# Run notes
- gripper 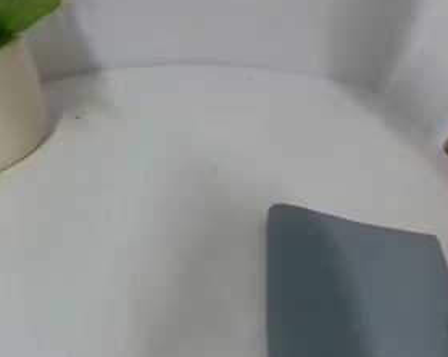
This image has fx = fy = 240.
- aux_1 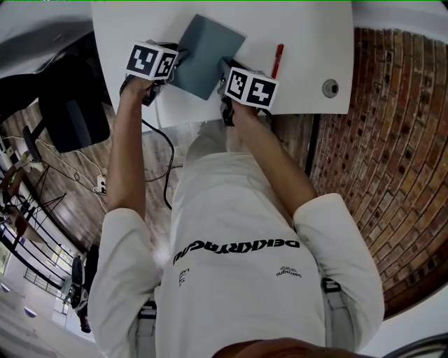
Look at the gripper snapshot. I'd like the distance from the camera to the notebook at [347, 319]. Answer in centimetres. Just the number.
10.6
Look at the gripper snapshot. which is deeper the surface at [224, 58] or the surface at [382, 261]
surface at [224, 58]
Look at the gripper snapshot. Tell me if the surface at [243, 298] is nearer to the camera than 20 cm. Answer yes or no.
yes
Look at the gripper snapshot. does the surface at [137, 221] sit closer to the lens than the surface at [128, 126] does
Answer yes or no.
yes
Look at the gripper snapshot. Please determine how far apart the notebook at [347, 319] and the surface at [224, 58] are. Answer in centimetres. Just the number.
38.8
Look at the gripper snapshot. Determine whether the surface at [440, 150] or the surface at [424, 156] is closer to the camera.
surface at [424, 156]
